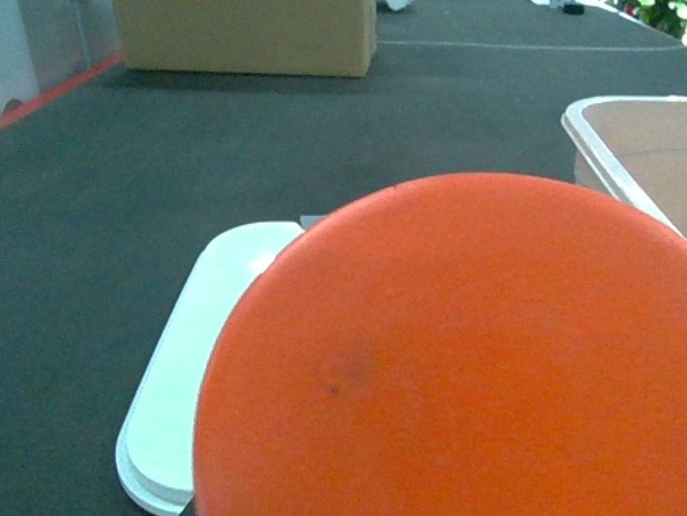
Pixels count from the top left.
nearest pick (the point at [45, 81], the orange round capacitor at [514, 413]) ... The orange round capacitor at [514, 413].
